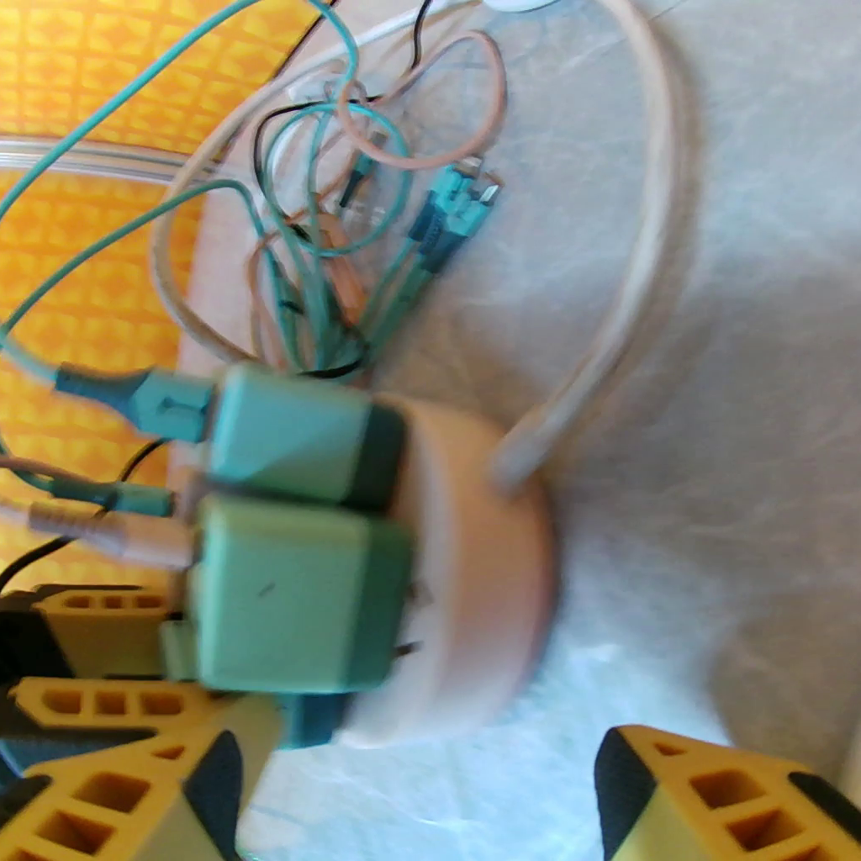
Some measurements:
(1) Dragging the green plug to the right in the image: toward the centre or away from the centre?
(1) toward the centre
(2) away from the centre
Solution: 1
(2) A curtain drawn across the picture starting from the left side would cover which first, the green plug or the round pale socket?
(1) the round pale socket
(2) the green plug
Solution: 2
